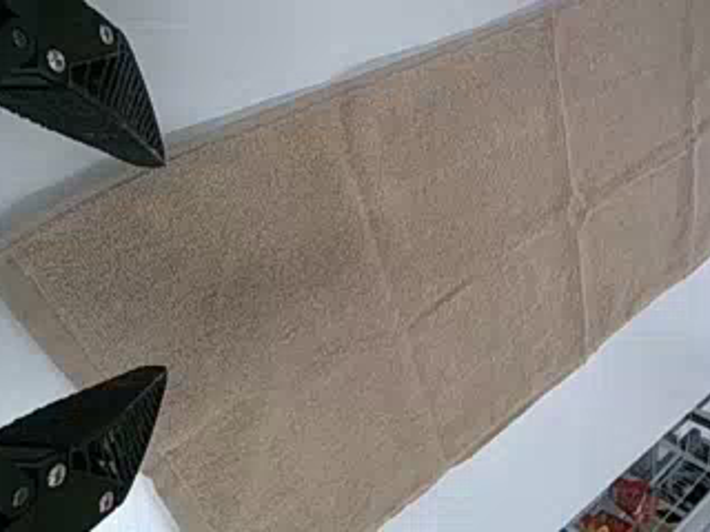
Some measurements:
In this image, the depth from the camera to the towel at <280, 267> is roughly 291 mm.
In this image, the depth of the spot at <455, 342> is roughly 389 mm.
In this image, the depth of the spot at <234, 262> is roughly 274 mm.
